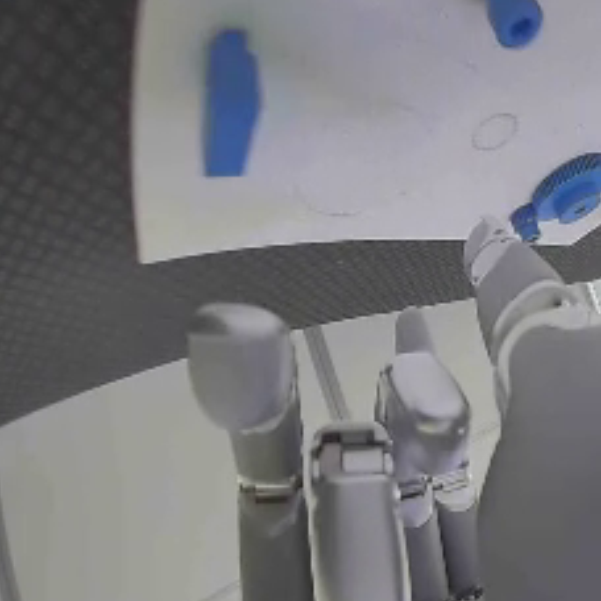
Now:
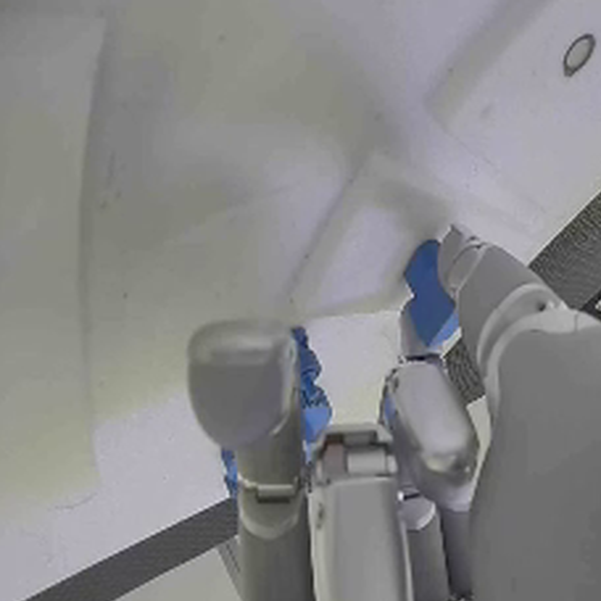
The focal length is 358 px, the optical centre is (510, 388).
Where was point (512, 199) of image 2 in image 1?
out of view
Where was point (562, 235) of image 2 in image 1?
out of view
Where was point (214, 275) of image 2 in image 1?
out of view
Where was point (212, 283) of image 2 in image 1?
out of view
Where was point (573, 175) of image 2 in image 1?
out of view
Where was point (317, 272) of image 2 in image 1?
out of view
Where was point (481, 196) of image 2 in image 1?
out of view
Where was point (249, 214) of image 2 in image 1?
out of view
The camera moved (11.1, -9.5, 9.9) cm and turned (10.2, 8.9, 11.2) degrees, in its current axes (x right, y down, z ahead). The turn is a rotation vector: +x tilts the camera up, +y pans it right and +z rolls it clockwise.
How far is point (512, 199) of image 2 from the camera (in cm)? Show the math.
In image 1: out of view, so can't triangulate
Depth by eye ≈ 15.0 cm
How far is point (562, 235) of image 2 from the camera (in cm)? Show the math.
In image 1: out of view, so can't triangulate
Depth by eye ≈ 26.3 cm
